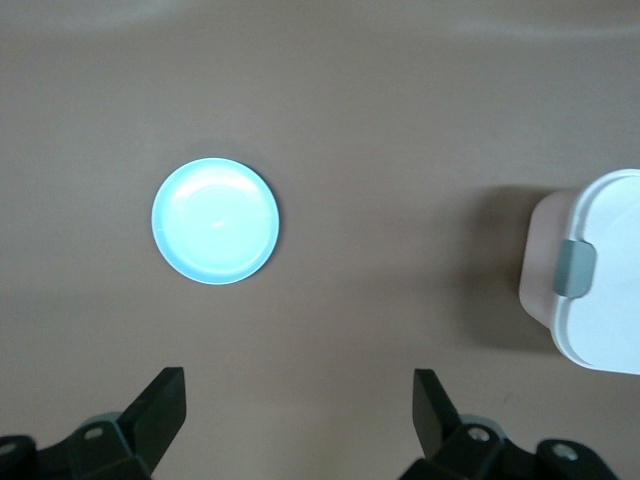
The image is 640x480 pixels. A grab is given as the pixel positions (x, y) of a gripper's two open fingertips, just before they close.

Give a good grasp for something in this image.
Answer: [[250, 206], [282, 199]]

